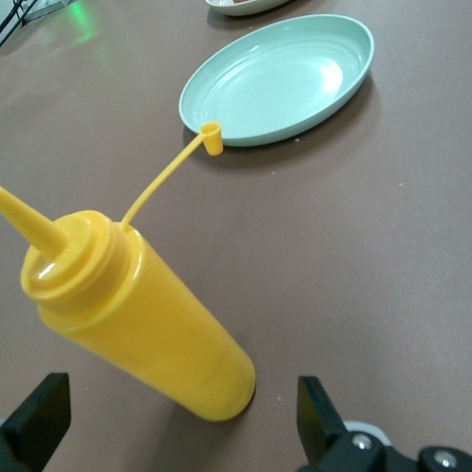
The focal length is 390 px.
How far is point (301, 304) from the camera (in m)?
0.252
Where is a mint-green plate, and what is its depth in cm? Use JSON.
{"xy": [287, 74], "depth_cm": 40.6}
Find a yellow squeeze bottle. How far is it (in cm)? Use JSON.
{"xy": [100, 286], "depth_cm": 12.5}
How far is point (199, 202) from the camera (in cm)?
35.0
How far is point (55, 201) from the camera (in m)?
0.447
